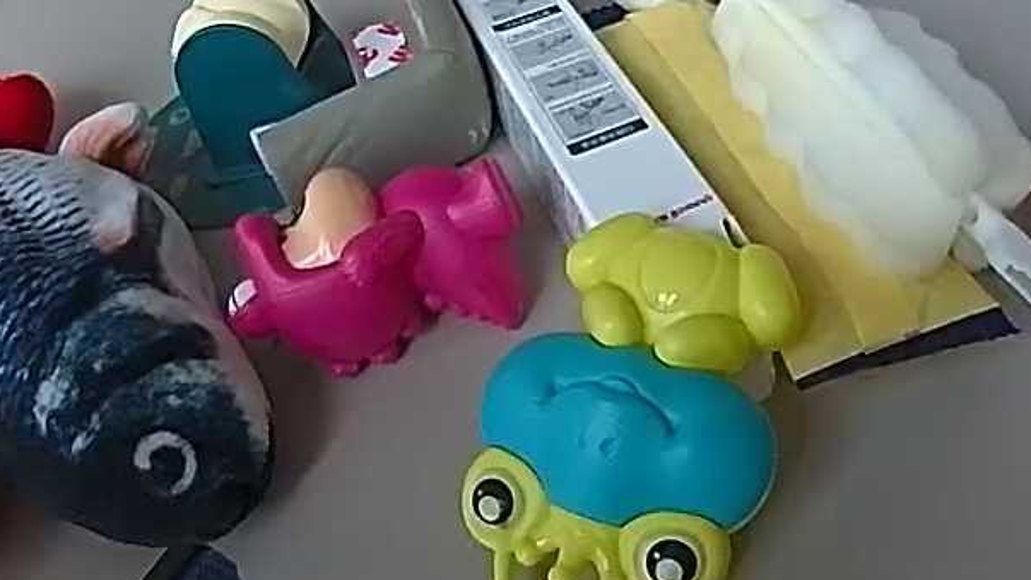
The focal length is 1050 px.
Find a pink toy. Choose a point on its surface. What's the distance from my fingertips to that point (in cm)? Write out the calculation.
Where the fingertips would meet: at (682, 537), depth ≈ 12.9 cm
Pink toy: at (469, 213), depth ≈ 21.7 cm
Ahead = object depth - fingertip depth = 21.7 - 12.9 = 8.8 cm
Right of the fingertips ≈ -4.4 cm
Down from the fingertips ≈ -4.4 cm
Total distance = sqrt(ahead^2 + right^2 + down^2) = sqrt(8.8^2 + (-4.4)^2 + (-4.4)^2) = 10.8 cm
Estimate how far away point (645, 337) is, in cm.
18.7
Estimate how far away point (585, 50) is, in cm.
25.7
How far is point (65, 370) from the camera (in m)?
0.185
